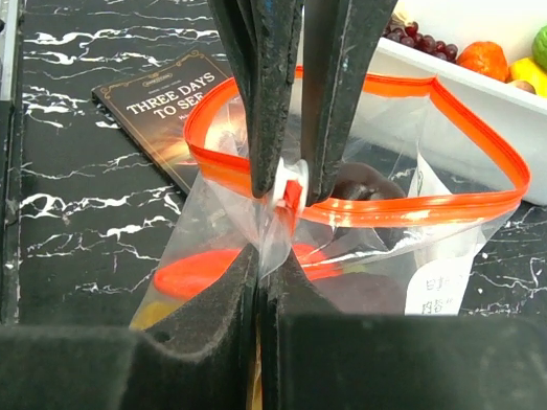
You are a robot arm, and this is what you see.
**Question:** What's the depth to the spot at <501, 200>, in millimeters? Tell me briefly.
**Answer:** From where the picture was taken, the spot at <501, 200> is about 169 mm away.

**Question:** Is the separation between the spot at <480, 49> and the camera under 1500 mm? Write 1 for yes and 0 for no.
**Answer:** 1

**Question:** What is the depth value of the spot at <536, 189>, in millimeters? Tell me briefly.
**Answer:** The depth of the spot at <536, 189> is 527 mm.

